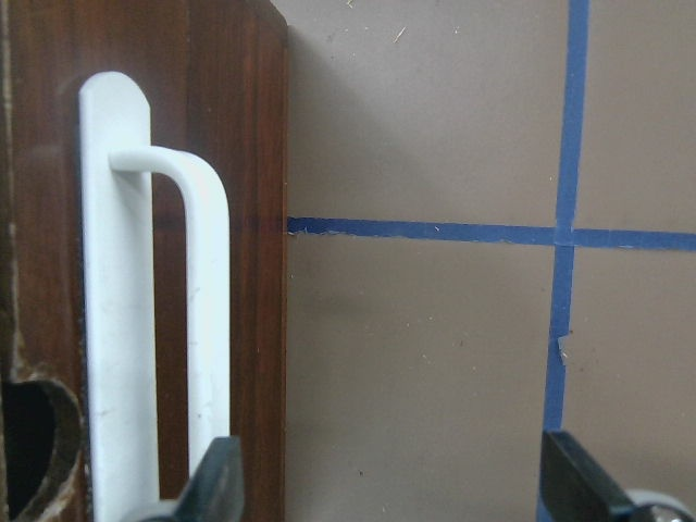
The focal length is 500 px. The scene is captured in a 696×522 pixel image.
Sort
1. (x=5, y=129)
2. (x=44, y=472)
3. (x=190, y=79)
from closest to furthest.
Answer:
(x=5, y=129) → (x=44, y=472) → (x=190, y=79)

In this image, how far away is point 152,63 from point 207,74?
36 millimetres

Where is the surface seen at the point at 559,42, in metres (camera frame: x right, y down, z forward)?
(0.109, -0.114, 0.266)

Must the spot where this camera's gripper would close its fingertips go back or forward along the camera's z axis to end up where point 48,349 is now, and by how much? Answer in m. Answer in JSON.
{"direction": "back", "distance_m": 0.026}

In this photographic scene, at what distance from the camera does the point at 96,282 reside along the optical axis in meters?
0.145

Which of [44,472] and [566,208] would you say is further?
[566,208]

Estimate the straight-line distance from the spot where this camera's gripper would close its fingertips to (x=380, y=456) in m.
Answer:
0.162

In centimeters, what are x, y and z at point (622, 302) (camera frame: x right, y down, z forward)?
(14.4, 2.4, 26.9)

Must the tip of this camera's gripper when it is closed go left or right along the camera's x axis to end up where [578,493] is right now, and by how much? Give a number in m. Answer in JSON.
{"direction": "right", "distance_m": 0.043}

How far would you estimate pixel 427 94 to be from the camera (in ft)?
0.934

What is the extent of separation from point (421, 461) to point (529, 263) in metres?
0.135

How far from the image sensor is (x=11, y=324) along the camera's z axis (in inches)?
4.90

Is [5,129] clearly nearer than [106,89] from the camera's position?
Yes

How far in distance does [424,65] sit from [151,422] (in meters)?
0.227

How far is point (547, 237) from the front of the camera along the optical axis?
275mm

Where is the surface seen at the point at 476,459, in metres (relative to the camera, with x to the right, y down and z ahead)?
(0.072, 0.118, 0.295)

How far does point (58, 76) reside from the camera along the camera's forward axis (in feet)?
0.436

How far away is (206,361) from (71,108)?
8.0 centimetres

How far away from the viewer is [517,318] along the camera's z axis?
0.283 m

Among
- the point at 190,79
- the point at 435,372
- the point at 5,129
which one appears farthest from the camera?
the point at 435,372

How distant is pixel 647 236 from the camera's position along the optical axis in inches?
10.36

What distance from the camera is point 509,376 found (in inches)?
11.28

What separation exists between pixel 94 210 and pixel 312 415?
0.699ft

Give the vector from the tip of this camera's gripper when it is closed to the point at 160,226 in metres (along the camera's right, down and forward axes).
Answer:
(-0.080, -0.071, 0.020)

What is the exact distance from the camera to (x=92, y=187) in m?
0.143

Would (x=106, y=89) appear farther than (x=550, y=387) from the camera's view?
No

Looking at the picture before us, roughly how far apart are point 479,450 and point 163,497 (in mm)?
183
